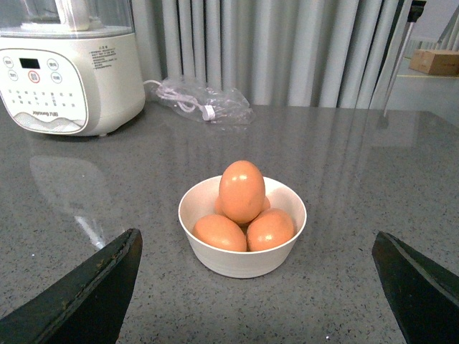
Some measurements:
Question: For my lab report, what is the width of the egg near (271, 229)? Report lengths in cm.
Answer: 4.6 cm

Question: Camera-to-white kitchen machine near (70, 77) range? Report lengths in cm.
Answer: 42.5 cm

